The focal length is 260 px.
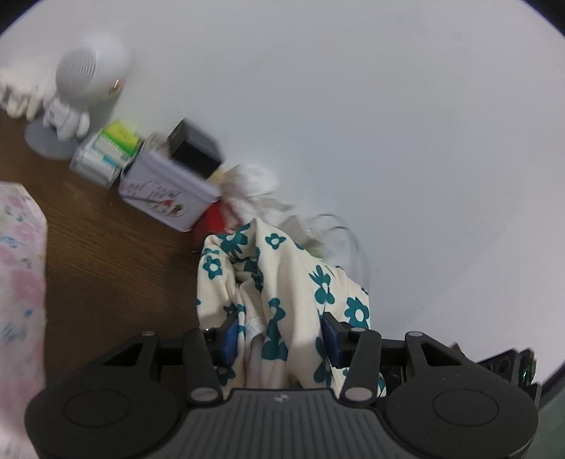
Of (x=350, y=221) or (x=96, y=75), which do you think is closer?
(x=96, y=75)

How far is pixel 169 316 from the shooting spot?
0.722ft

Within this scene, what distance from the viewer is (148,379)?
0.197ft

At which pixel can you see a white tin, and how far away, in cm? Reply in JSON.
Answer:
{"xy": [166, 191], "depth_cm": 26.4}

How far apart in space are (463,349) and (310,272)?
3.432ft

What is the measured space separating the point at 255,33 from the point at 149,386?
12.83 inches

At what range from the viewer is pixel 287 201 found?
38.7 centimetres

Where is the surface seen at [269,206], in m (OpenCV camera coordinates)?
(-0.018, -0.058, 0.340)

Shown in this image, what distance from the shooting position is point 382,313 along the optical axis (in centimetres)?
72.4

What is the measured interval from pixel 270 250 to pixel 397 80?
331mm

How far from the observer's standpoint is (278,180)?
0.36 m

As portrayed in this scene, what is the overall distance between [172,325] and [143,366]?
0.16 m

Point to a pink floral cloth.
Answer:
(18, 282)

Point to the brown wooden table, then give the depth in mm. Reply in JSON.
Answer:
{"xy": [106, 254], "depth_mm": 202}

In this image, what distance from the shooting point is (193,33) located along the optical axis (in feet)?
0.66

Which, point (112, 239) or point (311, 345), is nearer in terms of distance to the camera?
point (311, 345)

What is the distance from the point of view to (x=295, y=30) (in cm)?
22.7

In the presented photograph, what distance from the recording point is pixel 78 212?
0.20m

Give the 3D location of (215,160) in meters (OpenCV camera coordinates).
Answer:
(-0.077, -0.102, 0.281)

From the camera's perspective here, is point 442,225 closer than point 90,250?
No
